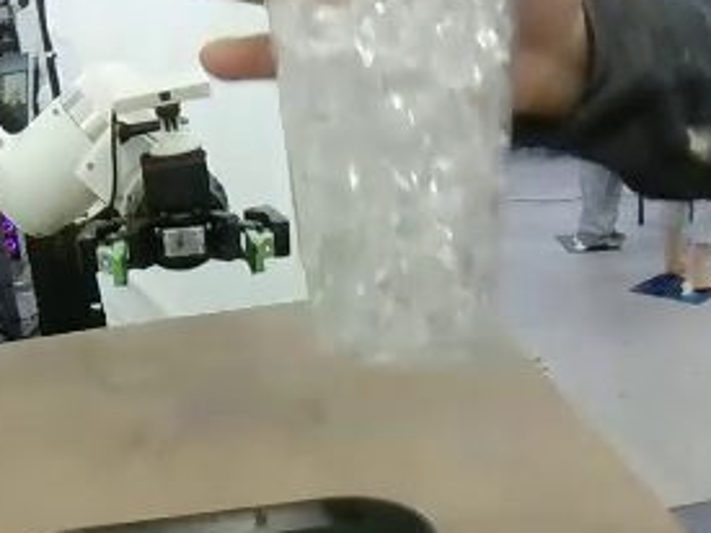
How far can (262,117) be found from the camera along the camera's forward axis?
91.12 inches

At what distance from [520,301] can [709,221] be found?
3.076 feet

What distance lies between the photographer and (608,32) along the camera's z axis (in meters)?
0.345

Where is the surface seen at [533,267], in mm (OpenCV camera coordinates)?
(816, -5, 4178)

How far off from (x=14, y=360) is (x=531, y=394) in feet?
1.646

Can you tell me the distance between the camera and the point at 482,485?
1.940ft

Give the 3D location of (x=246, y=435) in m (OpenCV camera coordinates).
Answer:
(-0.080, 0.126, 0.680)

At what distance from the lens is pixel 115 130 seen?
0.690 metres

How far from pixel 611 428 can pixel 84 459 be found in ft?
7.144

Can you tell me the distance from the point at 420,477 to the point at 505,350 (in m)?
0.239

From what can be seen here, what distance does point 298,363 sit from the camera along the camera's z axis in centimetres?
80.9

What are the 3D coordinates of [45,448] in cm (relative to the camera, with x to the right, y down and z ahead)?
(-23.8, 13.9, 67.3)

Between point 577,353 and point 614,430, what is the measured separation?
1.998 feet

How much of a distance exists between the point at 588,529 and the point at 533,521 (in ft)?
0.111

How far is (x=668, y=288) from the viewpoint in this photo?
3.837 m

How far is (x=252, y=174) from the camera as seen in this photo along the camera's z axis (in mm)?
2348

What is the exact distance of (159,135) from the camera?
700mm

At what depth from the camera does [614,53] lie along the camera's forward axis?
1.132 feet
